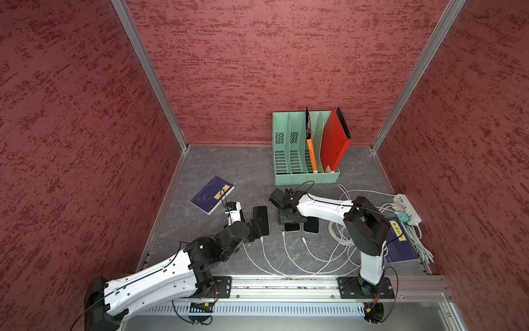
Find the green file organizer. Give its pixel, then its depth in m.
(292, 162), 1.154 m
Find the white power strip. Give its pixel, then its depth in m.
(415, 219), 0.900 m
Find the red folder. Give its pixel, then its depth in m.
(333, 138), 0.997 m
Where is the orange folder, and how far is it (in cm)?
(308, 126), 90.0 cm
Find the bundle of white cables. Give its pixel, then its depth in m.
(389, 210), 0.924 m
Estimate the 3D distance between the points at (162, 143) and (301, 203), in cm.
80.0
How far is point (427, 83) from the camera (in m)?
0.86
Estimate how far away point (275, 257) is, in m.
0.83
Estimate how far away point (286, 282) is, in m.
0.77
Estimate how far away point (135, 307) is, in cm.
50.0
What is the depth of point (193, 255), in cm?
52.5
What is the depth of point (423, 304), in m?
0.77
